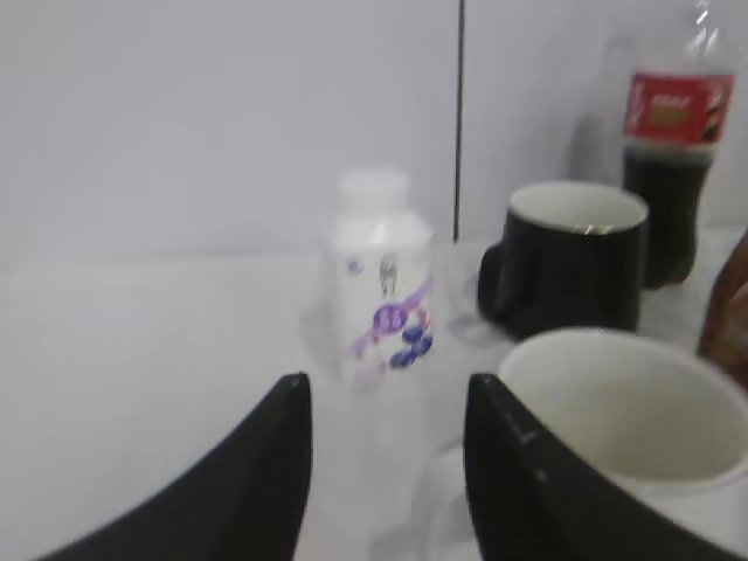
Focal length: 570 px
If an outpainting tool extended the scene outward past the white cup, away from the bottle near (380,240), which border would grow, left or right?
Answer:
right
In image pixels, stepping by dx = x of the bottle near (380,240) minus x of the white cup moves you which way, right or left?
Answer:
left
In a top-to-bottom list of what's in the photo, would the white cup be placed after the bottle near (380,240)?
Answer:
yes
